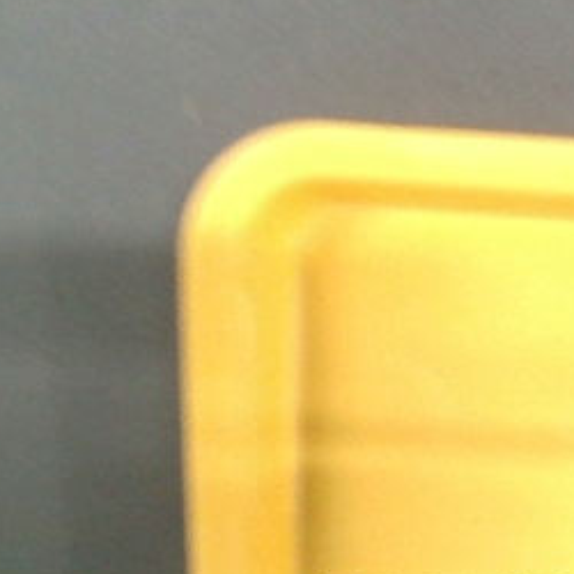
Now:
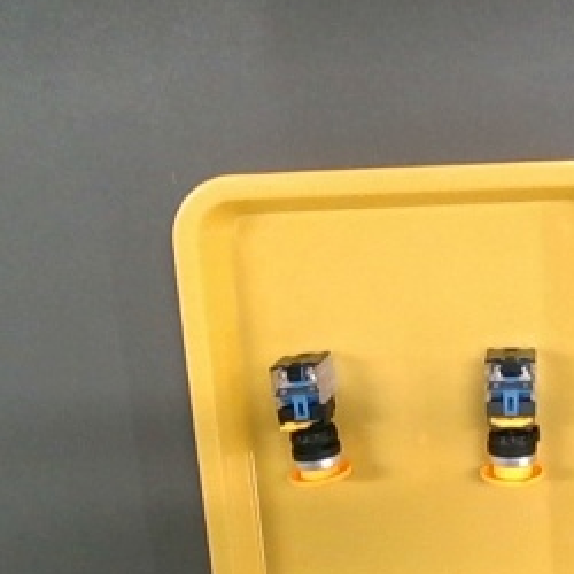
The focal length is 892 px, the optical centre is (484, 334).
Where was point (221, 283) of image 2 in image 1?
[274, 338]
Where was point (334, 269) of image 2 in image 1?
[503, 330]
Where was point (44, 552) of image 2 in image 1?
out of view
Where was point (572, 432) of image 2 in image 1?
out of view
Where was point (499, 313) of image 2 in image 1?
out of view
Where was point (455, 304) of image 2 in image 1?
out of view
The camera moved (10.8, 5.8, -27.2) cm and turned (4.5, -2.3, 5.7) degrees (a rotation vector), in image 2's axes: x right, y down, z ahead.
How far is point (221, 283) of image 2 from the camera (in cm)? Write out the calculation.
Same point in image 1: (274, 338)
Lens distortion: small
With the camera's turn undone = (274, 338) rotated by (-4.5, 2.3, -5.7) degrees = (315, 427)
Shift in y = 427 - 283 = 144 px
Pixels from centre = 427 - 334 = 93 px
Depth = (focal length × move down - pixels from centre × move ahead) / shift = (892 × 5.8 - 93 × (-27.2)) / 144 = (5173.6 - (-2529.6)) / 144 = 7703.2 / 144 = 53.5 cm
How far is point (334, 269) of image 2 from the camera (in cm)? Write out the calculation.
Same point in image 1: (503, 330)
Lens distortion: small
With the camera's turn undone = (503, 330) rotated by (-4.5, 2.3, -5.7) degrees = (542, 396)
Shift in x = 542 - 334 = 208 px
Pixels from centre = 542 - 484 = 58 px
Depth = (focal length × move right - pixels from centre × move ahead) / shift = (892 × 10.8 - 58 × (-27.2)) / 208 = (9633.6 - (-1577.6)) / 208 = 11211.2 / 208 = 53.9 cm
